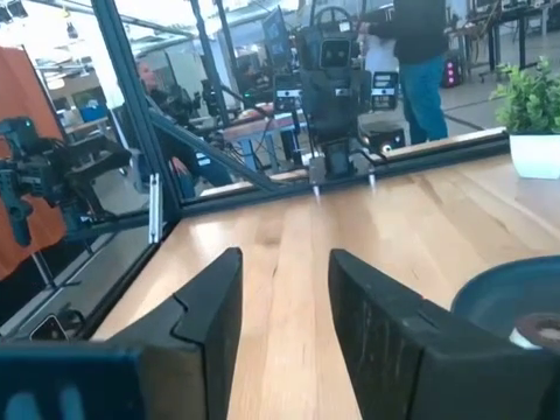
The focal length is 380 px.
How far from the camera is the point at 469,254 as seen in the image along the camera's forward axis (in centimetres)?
44.3

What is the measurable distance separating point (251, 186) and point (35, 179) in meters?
0.462

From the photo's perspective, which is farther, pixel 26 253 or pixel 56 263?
pixel 56 263

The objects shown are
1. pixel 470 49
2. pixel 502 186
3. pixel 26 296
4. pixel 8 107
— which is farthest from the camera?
pixel 470 49

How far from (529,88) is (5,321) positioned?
319.2 cm

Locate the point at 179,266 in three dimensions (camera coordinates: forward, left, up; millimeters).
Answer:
(587, 161, -90)

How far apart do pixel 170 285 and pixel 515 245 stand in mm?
437

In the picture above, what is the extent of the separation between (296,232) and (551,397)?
0.565 meters

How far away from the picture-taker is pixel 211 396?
2.54 inches

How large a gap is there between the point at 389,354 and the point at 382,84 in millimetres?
587

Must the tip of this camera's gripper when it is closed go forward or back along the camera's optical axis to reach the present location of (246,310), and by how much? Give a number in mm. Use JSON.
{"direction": "forward", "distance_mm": 326}

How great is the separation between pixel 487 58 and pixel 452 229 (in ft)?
16.992

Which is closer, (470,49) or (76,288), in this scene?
(76,288)

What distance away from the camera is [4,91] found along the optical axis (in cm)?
254.5

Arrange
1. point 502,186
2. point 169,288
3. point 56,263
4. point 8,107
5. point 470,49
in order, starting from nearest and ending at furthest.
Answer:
point 169,288, point 502,186, point 8,107, point 56,263, point 470,49

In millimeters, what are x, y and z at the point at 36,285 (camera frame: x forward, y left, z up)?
(2883, 1966, -608)

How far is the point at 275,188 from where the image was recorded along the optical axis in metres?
0.779

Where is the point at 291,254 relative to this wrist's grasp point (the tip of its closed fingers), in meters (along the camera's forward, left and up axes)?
(0.431, -0.013, -0.045)

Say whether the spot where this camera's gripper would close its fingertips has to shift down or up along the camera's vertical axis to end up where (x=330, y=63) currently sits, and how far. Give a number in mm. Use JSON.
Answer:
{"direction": "up", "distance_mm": 244}

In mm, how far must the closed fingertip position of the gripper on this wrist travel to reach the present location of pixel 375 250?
408

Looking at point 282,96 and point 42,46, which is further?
point 42,46

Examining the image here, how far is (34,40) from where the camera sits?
312.3cm

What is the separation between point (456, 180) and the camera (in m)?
0.652

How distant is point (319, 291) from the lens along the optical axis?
44.2 centimetres

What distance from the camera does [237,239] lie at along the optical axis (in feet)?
2.076

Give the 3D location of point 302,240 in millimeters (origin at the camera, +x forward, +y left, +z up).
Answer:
(571, -33, -46)

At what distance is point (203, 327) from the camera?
6.2 centimetres
